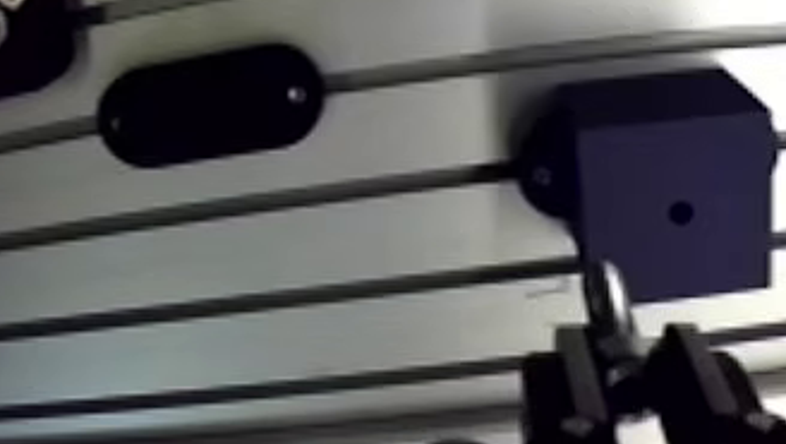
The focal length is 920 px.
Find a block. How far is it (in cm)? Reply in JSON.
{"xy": [664, 171], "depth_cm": 33.7}
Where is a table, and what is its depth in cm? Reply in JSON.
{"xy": [295, 327], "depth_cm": 44.4}
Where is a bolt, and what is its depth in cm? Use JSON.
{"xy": [609, 298], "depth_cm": 19.5}
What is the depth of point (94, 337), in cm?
44.6
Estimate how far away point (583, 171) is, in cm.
33.6
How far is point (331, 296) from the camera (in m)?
0.441
